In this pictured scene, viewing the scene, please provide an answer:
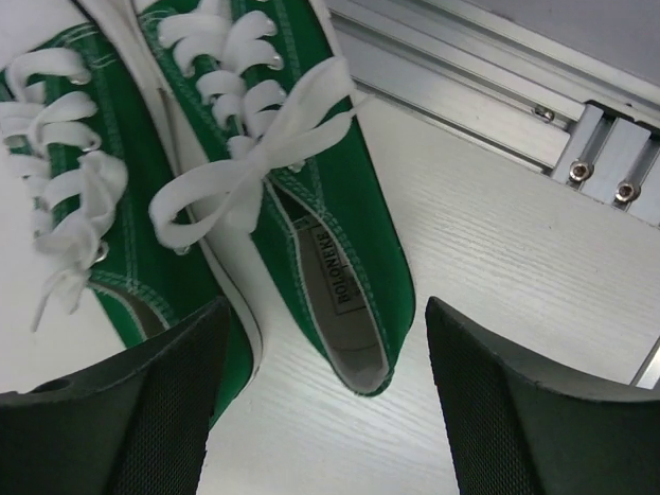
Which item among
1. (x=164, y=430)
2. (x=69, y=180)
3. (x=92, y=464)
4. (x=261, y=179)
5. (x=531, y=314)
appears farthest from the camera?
(x=531, y=314)

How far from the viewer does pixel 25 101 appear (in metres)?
0.188

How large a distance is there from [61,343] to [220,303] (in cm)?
19.2

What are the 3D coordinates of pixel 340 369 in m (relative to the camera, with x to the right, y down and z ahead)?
(0.004, 0.051, 0.172)

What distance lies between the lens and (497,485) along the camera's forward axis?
0.084m

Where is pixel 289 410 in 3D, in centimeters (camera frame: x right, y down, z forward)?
(-2.5, 10.1, 25.6)

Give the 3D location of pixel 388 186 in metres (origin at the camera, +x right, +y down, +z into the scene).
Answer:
(0.033, -0.035, 0.236)

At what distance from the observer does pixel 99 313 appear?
260mm

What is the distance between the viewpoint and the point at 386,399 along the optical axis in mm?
250

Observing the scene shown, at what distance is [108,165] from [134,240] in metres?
0.034

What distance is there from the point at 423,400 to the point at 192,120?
202 mm

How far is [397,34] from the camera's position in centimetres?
23.8

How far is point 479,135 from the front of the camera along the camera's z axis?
0.238 meters

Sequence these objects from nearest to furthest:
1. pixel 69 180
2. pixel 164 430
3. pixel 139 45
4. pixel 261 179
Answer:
pixel 164 430, pixel 261 179, pixel 69 180, pixel 139 45

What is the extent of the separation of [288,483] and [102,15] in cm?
28.5

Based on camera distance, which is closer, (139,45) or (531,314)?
(139,45)

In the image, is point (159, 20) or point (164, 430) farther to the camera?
point (159, 20)

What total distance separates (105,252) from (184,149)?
8.6 centimetres

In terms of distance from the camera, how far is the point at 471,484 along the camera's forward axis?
0.327 feet

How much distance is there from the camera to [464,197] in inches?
9.16

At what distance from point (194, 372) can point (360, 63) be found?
7.82 inches

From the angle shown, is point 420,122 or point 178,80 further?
point 420,122

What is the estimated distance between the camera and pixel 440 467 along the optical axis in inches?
9.90
